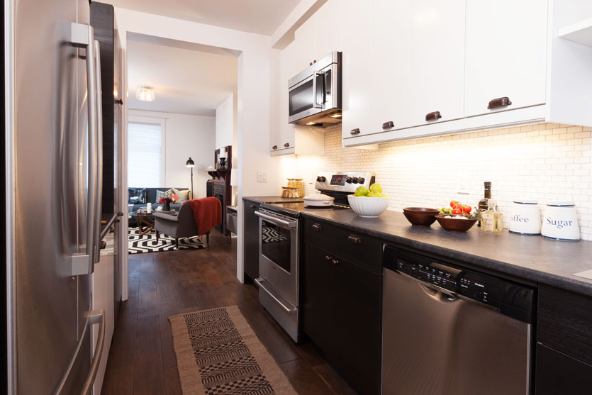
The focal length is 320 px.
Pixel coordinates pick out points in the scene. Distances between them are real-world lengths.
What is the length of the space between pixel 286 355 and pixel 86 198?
1.65 meters

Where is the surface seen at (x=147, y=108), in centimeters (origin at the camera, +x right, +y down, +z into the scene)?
(-364, -217, 753)

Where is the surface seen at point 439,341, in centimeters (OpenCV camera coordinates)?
(51, 52, 120)

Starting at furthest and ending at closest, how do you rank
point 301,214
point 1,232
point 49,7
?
point 301,214 > point 49,7 > point 1,232

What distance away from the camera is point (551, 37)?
1103 mm

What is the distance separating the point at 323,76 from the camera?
2425 mm

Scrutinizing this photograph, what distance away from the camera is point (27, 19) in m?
0.58

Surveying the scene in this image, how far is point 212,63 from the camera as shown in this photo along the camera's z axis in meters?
4.45

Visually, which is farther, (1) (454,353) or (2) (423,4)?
(2) (423,4)

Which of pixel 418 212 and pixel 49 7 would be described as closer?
pixel 49 7

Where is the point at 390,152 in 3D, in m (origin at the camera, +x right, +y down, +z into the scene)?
(0.68, -0.34, 2.34)

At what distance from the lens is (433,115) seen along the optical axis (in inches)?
60.9

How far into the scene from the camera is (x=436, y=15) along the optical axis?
4.98ft

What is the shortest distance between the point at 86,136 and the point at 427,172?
1.83 m

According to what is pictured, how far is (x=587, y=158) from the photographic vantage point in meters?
1.30

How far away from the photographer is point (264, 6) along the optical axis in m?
2.87

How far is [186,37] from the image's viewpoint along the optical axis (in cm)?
311

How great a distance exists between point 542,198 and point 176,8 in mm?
3171

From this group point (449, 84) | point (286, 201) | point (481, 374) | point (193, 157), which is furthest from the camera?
point (193, 157)

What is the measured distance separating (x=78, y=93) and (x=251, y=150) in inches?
102

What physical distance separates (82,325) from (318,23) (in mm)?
2542

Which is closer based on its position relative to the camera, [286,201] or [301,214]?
[301,214]

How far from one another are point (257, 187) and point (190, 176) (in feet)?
17.1
